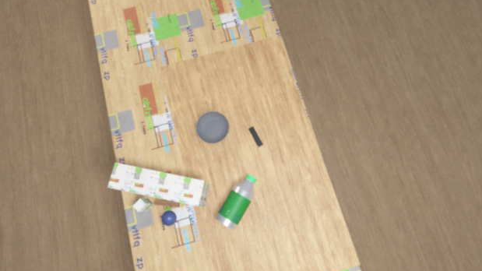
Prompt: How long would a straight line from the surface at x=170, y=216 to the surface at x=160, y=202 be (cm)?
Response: about 5.4 centimeters

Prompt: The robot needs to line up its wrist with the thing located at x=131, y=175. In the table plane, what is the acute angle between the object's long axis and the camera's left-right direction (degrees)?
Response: about 12 deg

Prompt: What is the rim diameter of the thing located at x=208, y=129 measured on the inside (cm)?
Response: about 9.0 centimeters

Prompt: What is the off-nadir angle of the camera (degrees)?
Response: about 12 deg

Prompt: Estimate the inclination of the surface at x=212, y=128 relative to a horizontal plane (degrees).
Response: about 0 deg

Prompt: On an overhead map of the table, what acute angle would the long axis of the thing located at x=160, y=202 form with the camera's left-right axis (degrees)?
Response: about 6 deg

